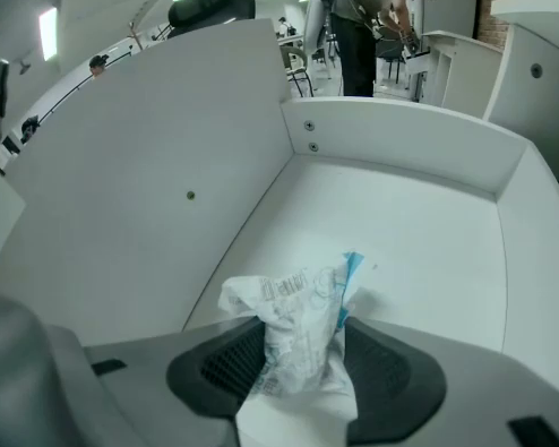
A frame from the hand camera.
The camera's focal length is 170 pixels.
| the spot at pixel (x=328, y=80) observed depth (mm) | 1789 |
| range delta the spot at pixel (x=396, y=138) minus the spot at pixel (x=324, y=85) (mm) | -1603 |
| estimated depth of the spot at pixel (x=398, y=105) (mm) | 139 |
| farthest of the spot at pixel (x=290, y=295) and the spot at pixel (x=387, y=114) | spot at pixel (x=387, y=114) |
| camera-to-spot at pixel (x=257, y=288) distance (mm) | 107 |
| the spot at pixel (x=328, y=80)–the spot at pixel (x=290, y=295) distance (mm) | 2606 |
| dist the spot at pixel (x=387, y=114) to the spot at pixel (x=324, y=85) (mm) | 2317 |
